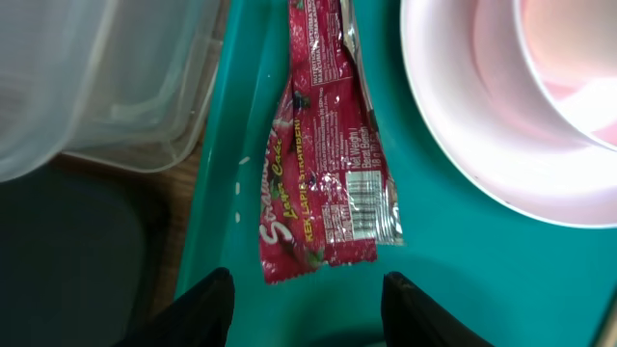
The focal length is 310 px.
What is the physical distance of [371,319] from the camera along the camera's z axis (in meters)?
0.165

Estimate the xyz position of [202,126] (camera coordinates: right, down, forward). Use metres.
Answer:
(-0.052, -0.023, 0.151)

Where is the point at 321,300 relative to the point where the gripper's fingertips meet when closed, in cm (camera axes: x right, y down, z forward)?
(0.7, 3.2, 6.9)

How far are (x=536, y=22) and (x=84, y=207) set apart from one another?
245 mm

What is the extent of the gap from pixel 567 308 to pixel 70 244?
0.867ft

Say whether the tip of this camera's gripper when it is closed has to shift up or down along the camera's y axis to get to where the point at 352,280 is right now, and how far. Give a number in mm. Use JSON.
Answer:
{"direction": "down", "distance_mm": 22}

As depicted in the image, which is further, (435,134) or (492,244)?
(492,244)

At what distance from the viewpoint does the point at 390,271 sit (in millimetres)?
164

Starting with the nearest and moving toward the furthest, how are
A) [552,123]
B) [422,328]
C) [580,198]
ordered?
[422,328]
[552,123]
[580,198]

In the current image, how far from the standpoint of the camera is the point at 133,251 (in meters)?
0.157

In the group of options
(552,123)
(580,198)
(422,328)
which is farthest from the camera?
(580,198)

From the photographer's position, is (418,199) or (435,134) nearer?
(435,134)

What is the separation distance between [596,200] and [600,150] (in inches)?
0.94

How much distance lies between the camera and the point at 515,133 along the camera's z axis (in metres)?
0.140

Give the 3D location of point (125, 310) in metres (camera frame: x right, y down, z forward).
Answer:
(-0.095, 0.070, 0.160)

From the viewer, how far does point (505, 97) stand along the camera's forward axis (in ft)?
0.427

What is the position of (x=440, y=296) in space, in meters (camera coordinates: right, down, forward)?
(0.069, 0.065, 0.166)

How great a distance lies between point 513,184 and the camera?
14.4cm

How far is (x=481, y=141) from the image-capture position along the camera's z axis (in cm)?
14.1

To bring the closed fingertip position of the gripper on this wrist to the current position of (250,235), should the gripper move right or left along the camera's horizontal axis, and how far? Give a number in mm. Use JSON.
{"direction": "left", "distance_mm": 30}

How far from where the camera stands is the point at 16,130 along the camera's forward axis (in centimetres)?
15.2

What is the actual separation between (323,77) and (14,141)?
0.154 meters

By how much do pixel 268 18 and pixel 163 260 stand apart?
132 mm

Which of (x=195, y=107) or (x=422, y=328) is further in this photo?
(x=195, y=107)

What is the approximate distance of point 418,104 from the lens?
0.134 m

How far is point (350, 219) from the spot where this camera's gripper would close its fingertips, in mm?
58

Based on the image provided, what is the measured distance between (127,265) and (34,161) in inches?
2.71
